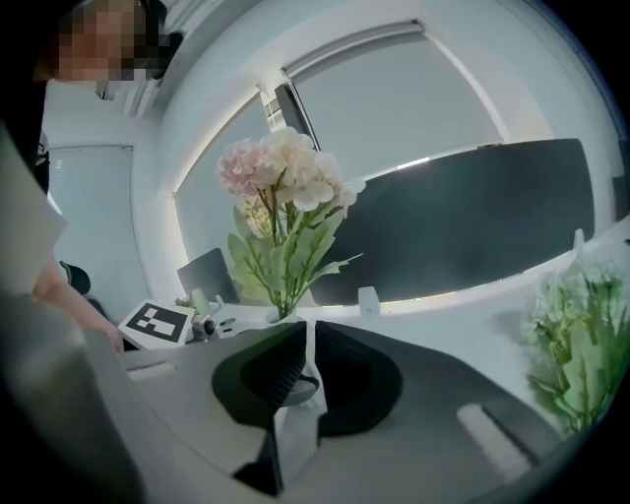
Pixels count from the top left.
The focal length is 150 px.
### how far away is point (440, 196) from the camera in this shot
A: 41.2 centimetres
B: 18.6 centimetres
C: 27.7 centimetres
B

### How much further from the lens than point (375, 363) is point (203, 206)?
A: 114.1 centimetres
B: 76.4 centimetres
B

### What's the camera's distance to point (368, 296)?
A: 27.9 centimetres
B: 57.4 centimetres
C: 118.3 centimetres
A

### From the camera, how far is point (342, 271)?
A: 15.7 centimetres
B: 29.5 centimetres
B

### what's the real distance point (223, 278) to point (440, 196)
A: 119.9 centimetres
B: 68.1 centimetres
B

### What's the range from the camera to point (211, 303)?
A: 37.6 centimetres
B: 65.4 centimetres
B

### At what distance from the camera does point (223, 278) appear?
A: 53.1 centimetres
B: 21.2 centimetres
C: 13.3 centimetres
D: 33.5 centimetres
A

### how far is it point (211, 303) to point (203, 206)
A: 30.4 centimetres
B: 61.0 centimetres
B

